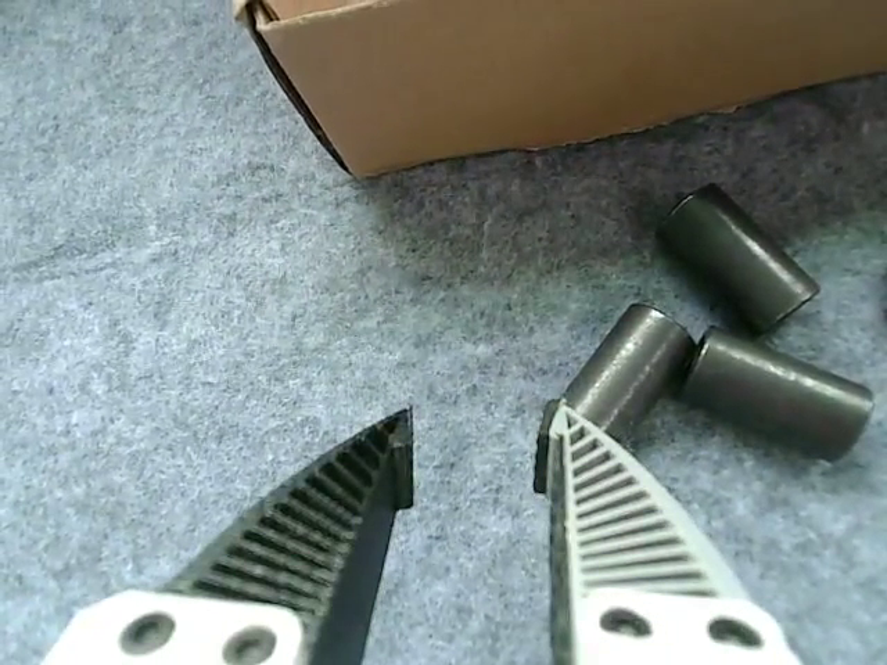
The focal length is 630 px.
The distance between the lens and the sleeves at (769, 394) is 124 mm.
The width across the sleeves at (769, 394) works out to 17 mm.
